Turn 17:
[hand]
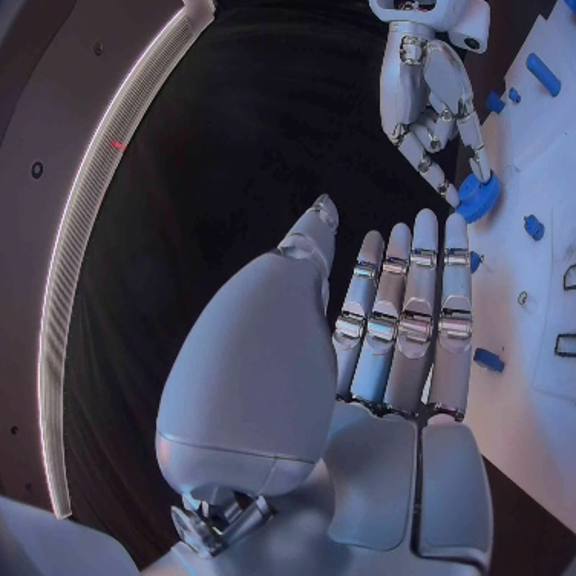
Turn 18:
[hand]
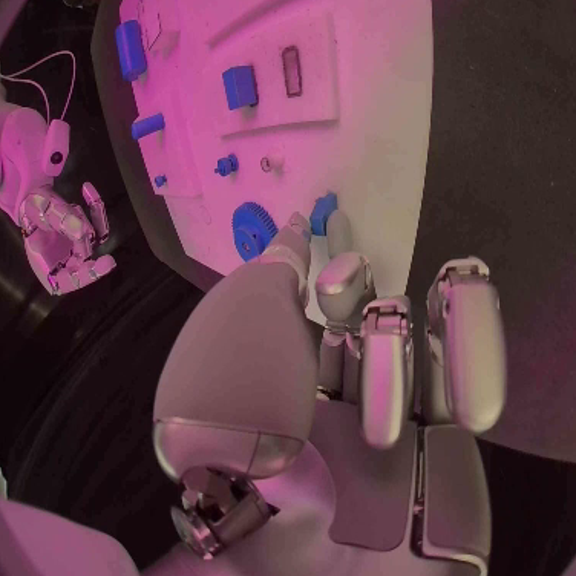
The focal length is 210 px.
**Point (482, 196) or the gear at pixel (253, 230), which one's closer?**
Point (482, 196)

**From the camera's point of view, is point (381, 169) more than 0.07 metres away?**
Yes

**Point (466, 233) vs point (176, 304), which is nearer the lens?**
Point (466, 233)

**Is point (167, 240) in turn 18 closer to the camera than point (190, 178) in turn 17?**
Yes

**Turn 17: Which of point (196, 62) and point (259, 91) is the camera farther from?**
Point (196, 62)

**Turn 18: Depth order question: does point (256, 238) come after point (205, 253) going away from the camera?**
No

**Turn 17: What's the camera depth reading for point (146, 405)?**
Approximately 0.713 metres

